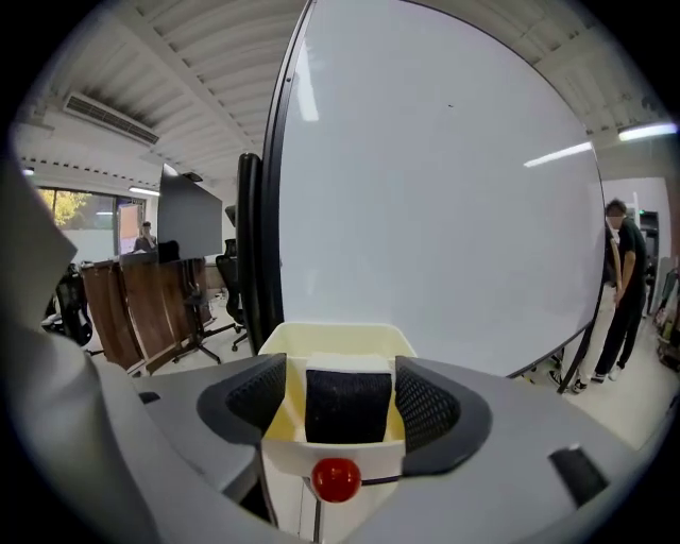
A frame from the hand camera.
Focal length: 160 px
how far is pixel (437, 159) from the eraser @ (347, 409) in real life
23.7 cm
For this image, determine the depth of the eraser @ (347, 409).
8.6 cm
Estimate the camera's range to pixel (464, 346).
17.0 cm
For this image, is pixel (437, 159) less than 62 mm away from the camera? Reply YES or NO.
NO
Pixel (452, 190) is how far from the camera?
14.1 cm
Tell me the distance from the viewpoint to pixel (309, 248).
14.7 cm
